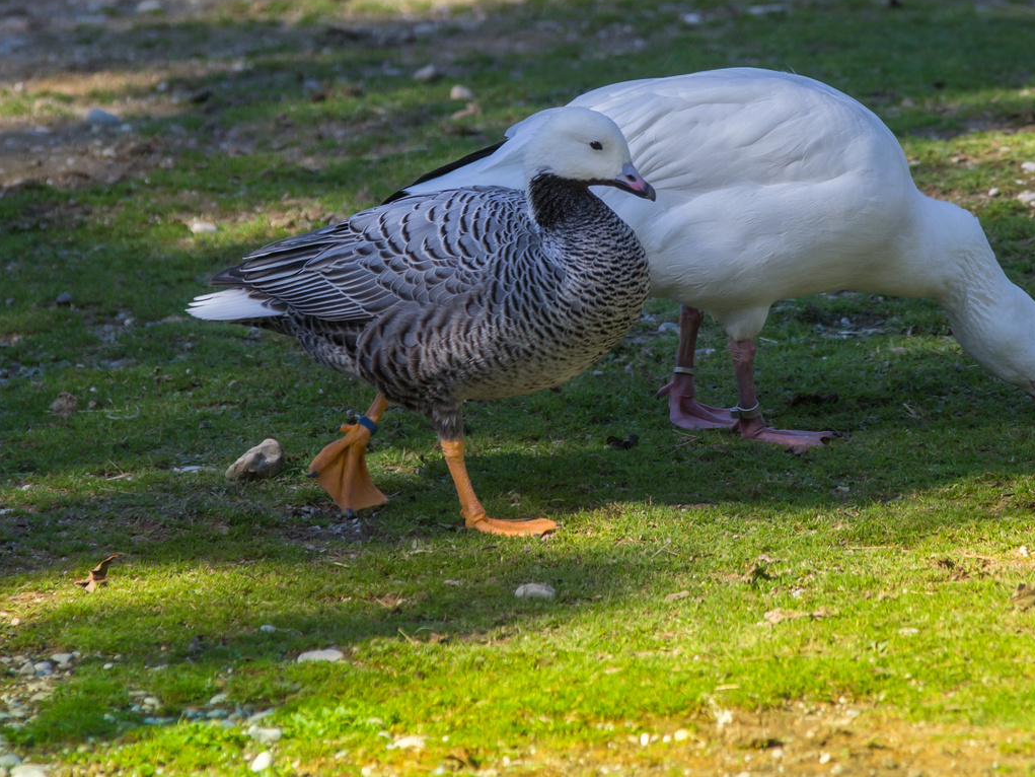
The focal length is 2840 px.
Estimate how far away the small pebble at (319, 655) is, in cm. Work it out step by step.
Edge pixels: (297, 656), (343, 655)
Actual size ≈ 12.4 cm
Size in pixels = √((343 − 297)² + (656 − 655)²) = 46 px
Distance = focal length × actual size / size in pixels = 2840 × 12.4 / 46 = 765.6 cm
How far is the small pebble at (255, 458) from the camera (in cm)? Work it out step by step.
Edge pixels: (226, 479), (280, 445)
Actual size ≈ 22.7 cm
Size in pixels = √((280 − 226)² + (479 − 445)²) = 64 px
Distance = focal length × actual size / size in pixels = 2840 × 22.7 / 64 = 1007.3 cm
